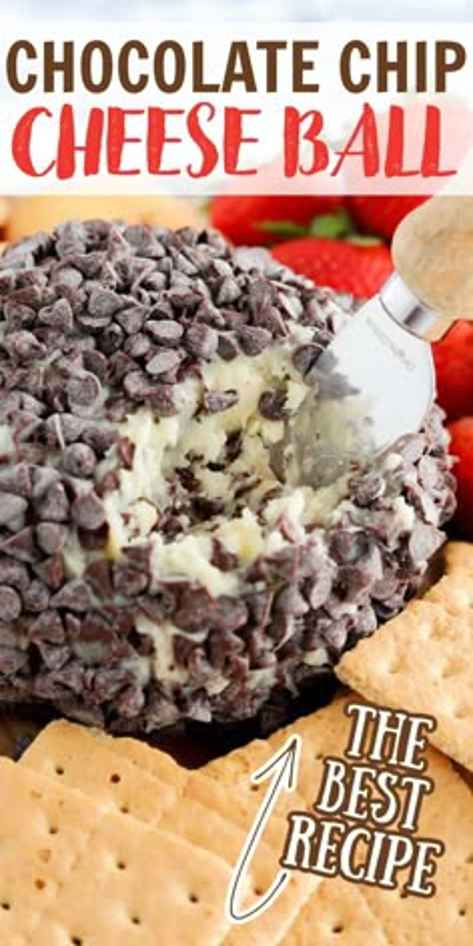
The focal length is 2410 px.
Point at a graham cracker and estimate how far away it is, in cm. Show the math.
Position in the image: (105, 770)
Endpoints: (33, 742), (175, 800)
Apparent span = √((175 - 33)² + (800 - 742)²) = 153 px
True span ≈ 3.3 cm
Depth = focal length · true span / apparent span = 2410 · 3.3 / 153 = 52.0 cm
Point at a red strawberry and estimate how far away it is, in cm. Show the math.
Position in the image: (267, 215)
Endpoints: (211, 223), (339, 205)
Apparent span = √((339 - 211)² + (223 - 205)²) = 129 px
True span ≈ 3.6 cm
Depth = focal length · true span / apparent span = 2410 · 3.6 / 129 = 67.3 cm
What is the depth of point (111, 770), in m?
0.517
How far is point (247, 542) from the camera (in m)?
0.508
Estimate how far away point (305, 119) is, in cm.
62.4
